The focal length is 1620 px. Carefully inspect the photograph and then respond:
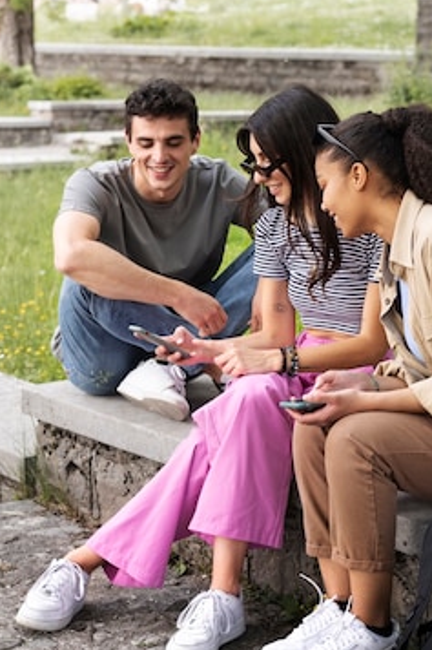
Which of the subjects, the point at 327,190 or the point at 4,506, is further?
the point at 4,506

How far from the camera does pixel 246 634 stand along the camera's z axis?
4.03 metres

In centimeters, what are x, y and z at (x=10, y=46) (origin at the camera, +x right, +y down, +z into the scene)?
(-247, -334, 1955)

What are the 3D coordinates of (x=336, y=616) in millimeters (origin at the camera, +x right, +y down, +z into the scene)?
(274, 662, 3675)

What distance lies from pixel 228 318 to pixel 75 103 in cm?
1245

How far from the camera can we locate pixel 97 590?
4.39m

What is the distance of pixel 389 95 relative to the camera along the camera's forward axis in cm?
1436

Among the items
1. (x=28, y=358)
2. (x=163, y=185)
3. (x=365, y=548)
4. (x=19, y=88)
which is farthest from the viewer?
(x=19, y=88)

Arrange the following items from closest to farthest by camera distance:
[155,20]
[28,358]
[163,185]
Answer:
[163,185]
[28,358]
[155,20]

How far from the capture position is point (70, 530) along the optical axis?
4.92 meters

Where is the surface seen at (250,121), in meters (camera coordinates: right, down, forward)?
(0.09, -0.51, 4.07)

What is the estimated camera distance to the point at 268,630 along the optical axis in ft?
13.3

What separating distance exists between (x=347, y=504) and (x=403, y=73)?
11.4 m

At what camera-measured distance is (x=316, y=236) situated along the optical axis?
164 inches

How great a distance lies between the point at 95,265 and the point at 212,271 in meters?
0.58

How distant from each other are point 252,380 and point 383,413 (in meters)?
0.47

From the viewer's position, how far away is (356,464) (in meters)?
3.48

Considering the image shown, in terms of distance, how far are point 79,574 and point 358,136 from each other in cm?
135

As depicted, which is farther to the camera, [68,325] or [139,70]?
[139,70]

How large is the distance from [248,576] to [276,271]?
0.83m

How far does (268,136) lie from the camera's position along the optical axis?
13.3 ft

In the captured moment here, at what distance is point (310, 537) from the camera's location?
373 centimetres

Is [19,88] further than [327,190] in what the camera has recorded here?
Yes
